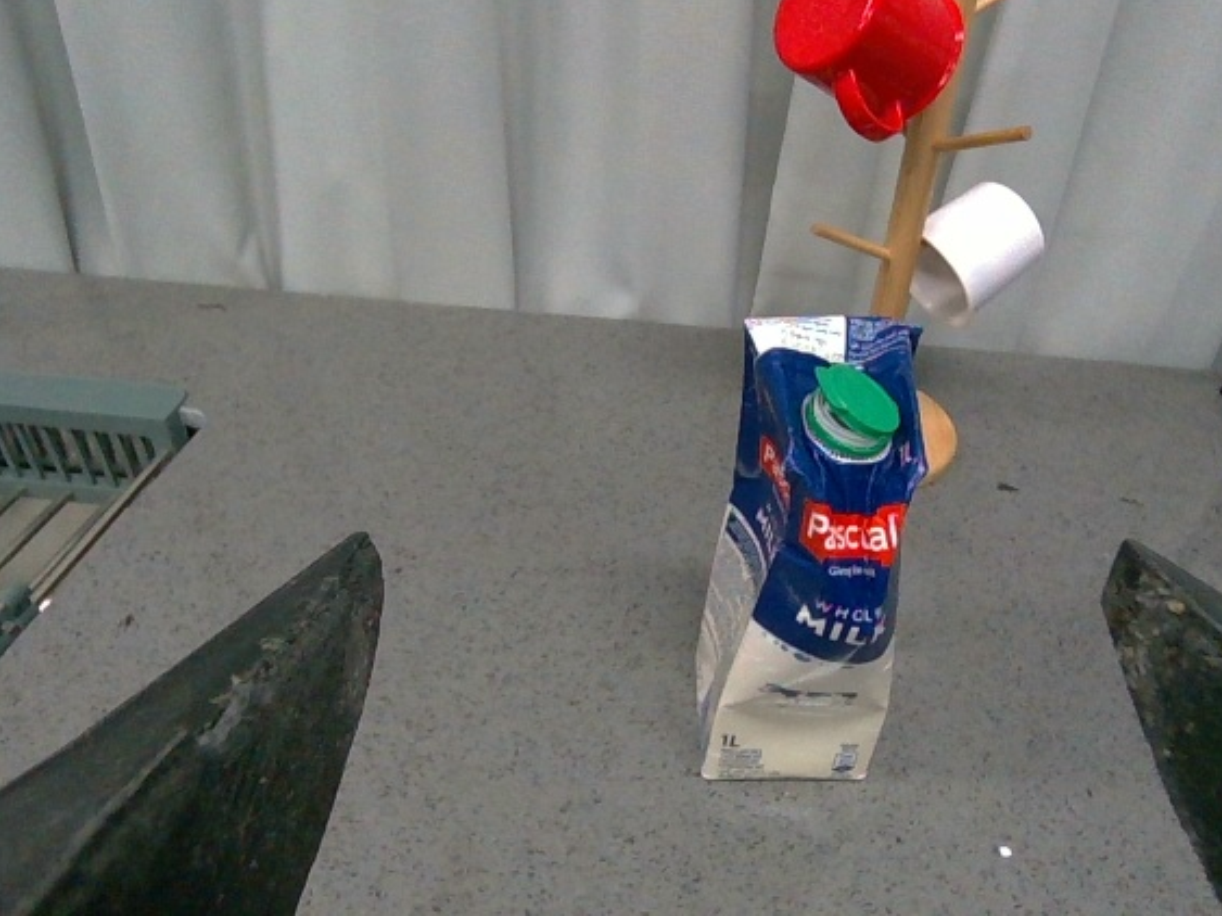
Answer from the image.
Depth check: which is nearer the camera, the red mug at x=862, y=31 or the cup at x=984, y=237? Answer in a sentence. Of the red mug at x=862, y=31 and the cup at x=984, y=237, nearest the camera position is the red mug.
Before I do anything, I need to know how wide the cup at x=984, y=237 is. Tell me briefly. The width of the cup at x=984, y=237 is 8.8 cm.
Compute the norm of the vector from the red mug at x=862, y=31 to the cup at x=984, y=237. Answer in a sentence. The distance separating the red mug at x=862, y=31 and the cup at x=984, y=237 is roughly 17.6 cm.
